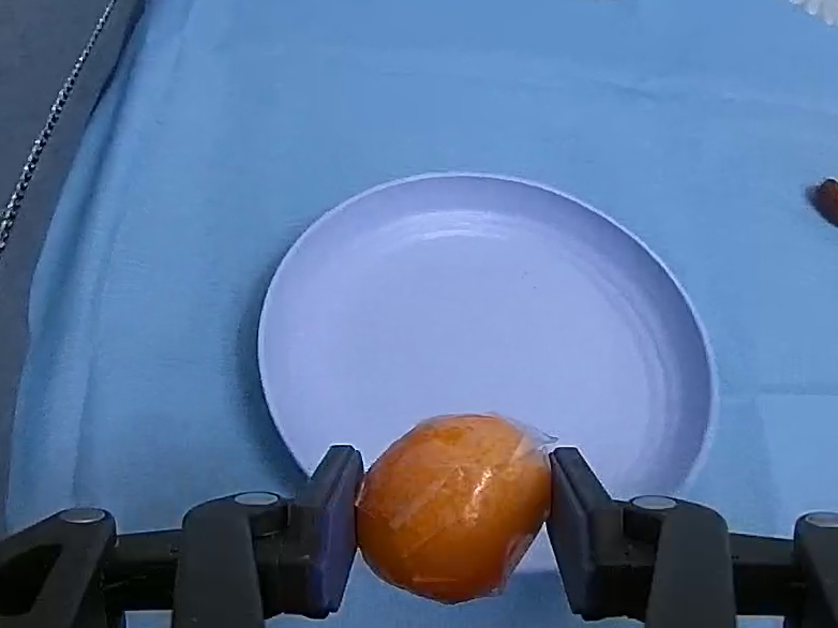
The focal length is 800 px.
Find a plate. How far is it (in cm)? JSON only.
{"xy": [376, 286], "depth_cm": 36.1}
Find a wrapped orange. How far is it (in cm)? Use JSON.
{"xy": [453, 506], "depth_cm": 12.6}
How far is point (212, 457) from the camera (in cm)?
30.1
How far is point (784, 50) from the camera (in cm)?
55.4
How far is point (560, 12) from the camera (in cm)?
53.5
